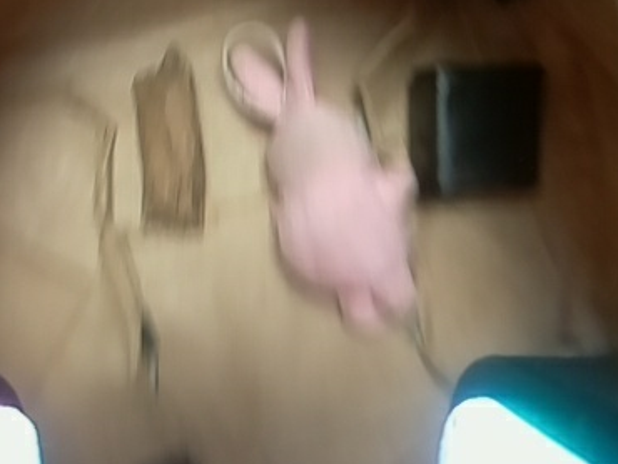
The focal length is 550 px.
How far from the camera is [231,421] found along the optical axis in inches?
7.46

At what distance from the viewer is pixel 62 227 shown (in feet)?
0.600

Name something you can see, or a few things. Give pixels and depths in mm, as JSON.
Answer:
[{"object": "pink plush", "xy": [339, 199], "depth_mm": 177}]

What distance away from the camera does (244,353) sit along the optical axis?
0.632 ft

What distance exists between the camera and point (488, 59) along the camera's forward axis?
210 mm

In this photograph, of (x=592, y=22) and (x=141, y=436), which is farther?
(x=141, y=436)

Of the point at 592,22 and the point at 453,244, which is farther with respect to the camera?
the point at 453,244

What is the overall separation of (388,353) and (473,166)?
0.234 feet

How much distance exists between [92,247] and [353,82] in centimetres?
11.3

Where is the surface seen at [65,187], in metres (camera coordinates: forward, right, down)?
(0.184, -0.085, -0.015)

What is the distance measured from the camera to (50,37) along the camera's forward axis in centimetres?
18.3

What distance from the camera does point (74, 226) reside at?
0.603 feet

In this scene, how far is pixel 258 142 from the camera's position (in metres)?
0.199

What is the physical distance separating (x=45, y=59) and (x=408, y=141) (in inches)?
5.34

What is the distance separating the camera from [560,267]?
215 mm

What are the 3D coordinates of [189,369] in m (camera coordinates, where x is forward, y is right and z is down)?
(0.188, -0.041, 0.048)

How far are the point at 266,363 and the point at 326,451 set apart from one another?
37 millimetres
